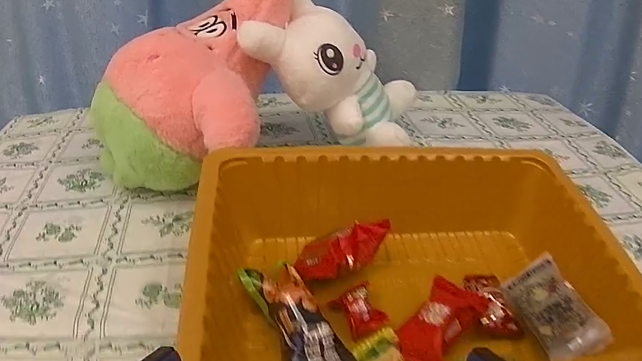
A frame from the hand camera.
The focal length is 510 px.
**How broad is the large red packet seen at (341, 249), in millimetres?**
29 mm.

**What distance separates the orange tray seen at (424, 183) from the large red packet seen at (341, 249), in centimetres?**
9 cm.

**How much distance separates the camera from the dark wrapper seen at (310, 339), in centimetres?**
28 cm.

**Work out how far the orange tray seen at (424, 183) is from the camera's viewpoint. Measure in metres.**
0.37 m.

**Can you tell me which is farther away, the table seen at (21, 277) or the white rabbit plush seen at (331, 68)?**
The white rabbit plush.

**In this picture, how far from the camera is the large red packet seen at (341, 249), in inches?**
13 in.

